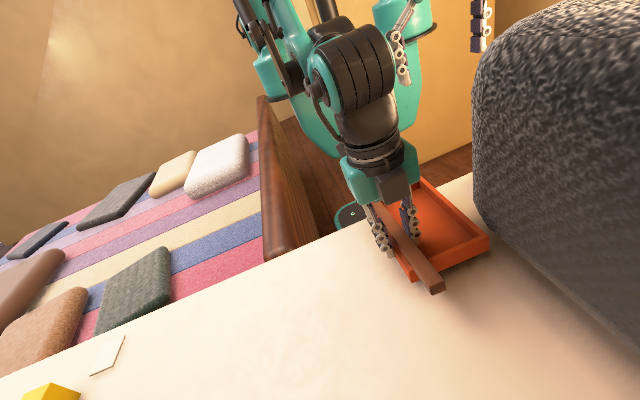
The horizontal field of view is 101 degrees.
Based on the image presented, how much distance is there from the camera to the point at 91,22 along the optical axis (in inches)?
107.54

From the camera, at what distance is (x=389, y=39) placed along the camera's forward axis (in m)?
0.391

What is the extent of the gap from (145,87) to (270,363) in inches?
147.38

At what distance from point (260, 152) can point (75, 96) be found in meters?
3.336

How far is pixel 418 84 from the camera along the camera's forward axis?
801mm

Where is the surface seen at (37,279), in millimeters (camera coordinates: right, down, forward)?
(-1342, 378, 1257)

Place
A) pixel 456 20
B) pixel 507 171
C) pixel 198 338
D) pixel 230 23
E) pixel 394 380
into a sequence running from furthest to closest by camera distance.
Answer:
pixel 230 23 > pixel 456 20 > pixel 198 338 > pixel 394 380 > pixel 507 171

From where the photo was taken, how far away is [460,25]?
55.25 inches

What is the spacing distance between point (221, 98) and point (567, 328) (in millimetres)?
3723

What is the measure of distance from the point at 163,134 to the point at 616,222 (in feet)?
13.338

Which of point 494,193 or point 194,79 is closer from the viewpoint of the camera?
point 494,193

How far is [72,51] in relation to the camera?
9.263ft

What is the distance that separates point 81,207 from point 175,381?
4.593 meters

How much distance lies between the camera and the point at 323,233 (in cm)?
167.8

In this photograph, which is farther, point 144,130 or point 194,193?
point 144,130

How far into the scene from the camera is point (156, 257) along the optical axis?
1.050 meters

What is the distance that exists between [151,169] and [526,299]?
426.4 cm

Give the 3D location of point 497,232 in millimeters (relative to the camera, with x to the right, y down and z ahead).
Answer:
(248, 45, 369)

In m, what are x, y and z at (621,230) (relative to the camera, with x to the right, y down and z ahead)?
(0.226, 0.023, 0.198)

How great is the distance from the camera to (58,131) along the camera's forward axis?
3194 millimetres

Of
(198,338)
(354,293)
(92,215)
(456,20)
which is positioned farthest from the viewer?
(92,215)

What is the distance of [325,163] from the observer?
2.346m
